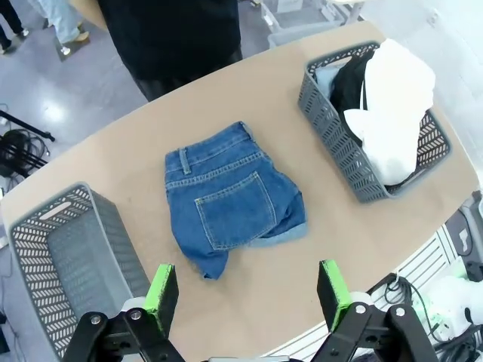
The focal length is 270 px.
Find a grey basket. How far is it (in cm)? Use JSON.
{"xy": [76, 258], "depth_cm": 49.8}
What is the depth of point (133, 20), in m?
0.50
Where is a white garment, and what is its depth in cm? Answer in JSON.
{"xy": [400, 81], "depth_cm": 37.2}
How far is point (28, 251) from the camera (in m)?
0.42
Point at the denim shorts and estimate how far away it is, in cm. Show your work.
Position in the image: (230, 201)
Edges: (171, 226), (279, 172)
Span in pixels = sqrt((279 - 171)^2 + (226 - 172)^2) = 121 px
True span: about 22.5 cm
Distance from the camera = focal length * true span / span in pixels = 270 * 22.5 / 121 = 50.2 cm
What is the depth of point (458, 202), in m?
0.55
